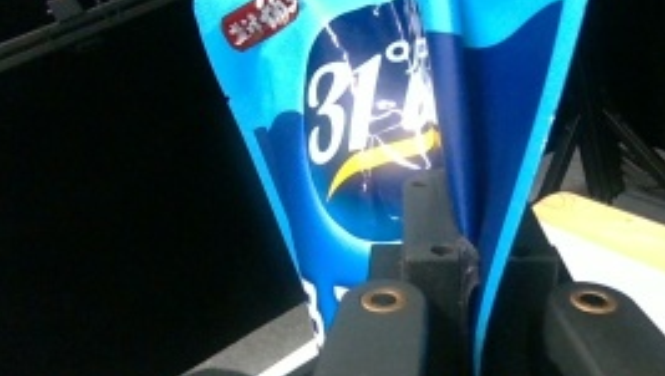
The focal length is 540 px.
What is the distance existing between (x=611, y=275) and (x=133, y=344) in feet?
3.75

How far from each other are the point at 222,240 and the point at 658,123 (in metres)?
1.05

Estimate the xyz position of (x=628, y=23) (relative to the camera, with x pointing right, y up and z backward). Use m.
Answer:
(0.622, 0.347, -1.066)

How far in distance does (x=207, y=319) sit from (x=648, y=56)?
1176 millimetres

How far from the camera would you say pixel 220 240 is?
1.28 m

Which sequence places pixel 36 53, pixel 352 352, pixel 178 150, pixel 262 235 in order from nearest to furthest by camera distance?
1. pixel 352 352
2. pixel 36 53
3. pixel 178 150
4. pixel 262 235

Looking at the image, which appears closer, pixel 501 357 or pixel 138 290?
pixel 501 357

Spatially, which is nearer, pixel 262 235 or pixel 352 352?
pixel 352 352

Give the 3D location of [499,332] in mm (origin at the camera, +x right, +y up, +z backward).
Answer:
(26, -22, -81)

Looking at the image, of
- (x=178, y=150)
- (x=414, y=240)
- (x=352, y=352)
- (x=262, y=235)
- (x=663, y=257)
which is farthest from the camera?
(x=262, y=235)

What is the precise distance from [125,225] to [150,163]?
14.8cm

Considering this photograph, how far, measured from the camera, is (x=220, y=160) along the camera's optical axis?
3.985ft

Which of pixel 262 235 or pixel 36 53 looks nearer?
pixel 36 53

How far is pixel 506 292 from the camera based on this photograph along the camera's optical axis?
79 millimetres

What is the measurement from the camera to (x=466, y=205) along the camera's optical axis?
0.288ft

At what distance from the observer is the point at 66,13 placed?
0.99m

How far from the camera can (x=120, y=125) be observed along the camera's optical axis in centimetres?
112.3

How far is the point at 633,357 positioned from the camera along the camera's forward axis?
0.06 meters

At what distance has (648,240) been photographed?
514 millimetres

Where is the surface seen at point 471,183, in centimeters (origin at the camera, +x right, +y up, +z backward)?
(2.3, 0.1, -8.8)

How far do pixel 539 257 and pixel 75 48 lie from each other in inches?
43.62

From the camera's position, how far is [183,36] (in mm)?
1093
